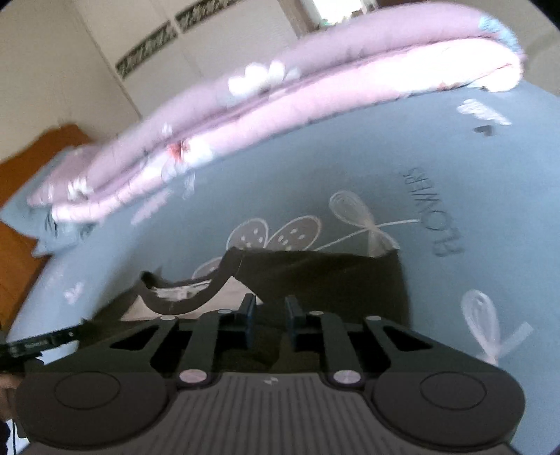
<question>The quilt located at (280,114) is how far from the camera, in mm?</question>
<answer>533 millimeters</answer>
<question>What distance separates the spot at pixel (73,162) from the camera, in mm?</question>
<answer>903 millimeters</answer>
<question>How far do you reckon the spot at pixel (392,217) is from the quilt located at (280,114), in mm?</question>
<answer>396 millimeters</answer>
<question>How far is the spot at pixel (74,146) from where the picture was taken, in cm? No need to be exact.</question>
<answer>126 centimeters</answer>
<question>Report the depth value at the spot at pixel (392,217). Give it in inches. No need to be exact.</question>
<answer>10 inches</answer>
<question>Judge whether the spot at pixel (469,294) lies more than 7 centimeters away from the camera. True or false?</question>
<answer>True</answer>
